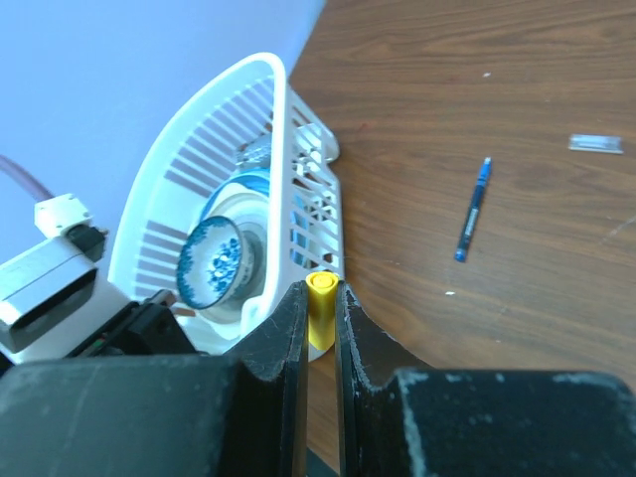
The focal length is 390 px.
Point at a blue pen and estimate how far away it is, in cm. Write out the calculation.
Location: (480, 188)
Edges: (459, 260), (488, 157)
Span in the image = sqrt((488 - 459)^2 + (260 - 157)^2) = 107 px
Physical span: about 12.1 cm
Depth = focal length * physical span / span in the image = 390 * 12.1 / 107 = 44.1 cm
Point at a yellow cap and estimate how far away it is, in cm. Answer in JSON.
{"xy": [321, 282], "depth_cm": 13.7}
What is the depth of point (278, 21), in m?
0.72
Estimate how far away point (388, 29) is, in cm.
60.9
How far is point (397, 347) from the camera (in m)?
0.09
